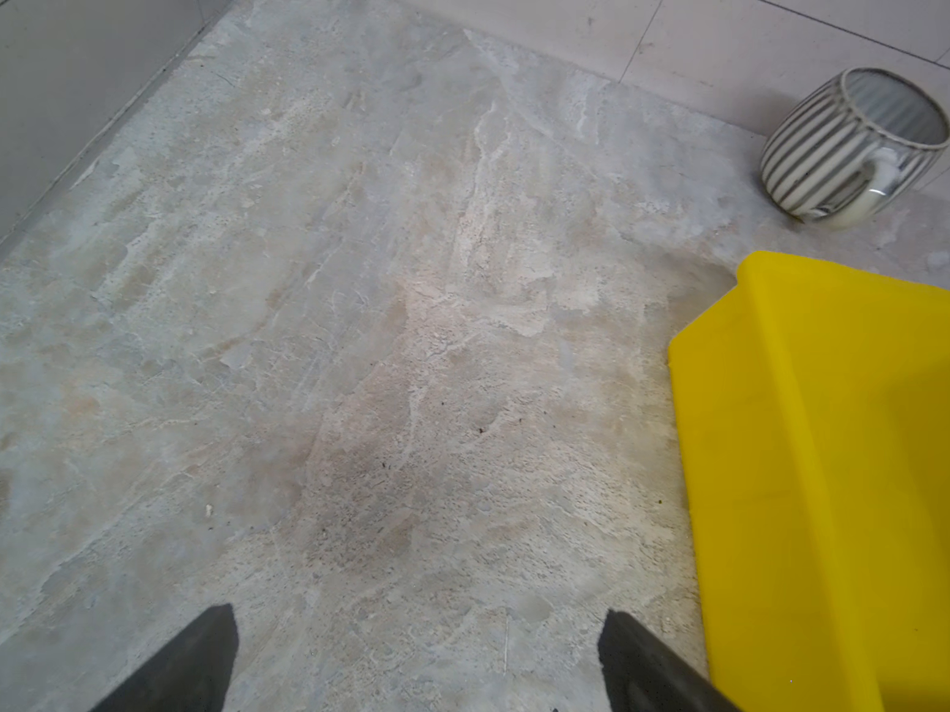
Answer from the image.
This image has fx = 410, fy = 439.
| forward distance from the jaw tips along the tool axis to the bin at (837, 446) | 14.7cm |
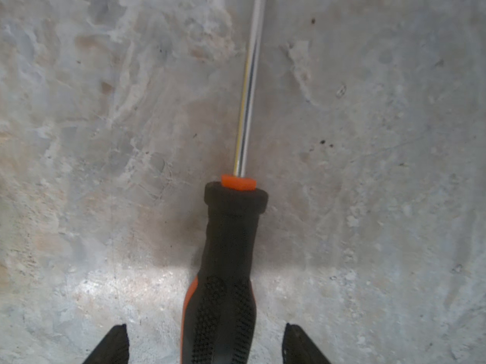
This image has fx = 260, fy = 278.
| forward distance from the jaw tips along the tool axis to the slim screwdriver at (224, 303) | 0.6cm |
